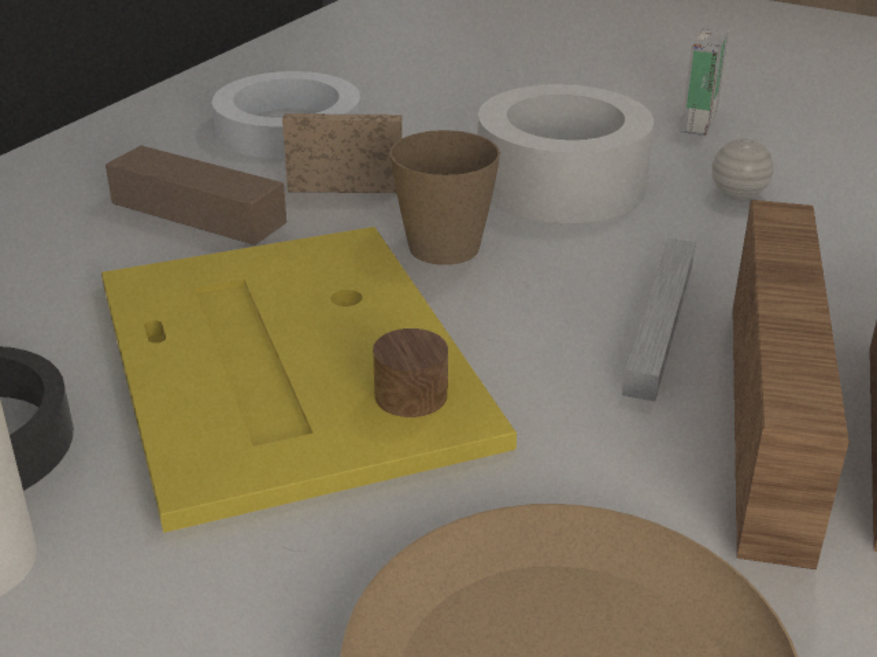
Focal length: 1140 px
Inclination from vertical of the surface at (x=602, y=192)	0°
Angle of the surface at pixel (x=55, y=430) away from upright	0°
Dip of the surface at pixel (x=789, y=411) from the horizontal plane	0°
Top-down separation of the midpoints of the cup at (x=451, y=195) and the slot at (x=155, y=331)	185 mm
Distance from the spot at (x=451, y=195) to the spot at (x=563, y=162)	93 mm
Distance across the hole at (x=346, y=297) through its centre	17 mm
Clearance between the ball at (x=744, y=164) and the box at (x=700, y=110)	79 mm
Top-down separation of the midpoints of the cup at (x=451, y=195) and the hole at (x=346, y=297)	92 mm
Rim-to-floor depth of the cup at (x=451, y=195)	57 mm
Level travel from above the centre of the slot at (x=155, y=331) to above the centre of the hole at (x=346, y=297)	102 mm
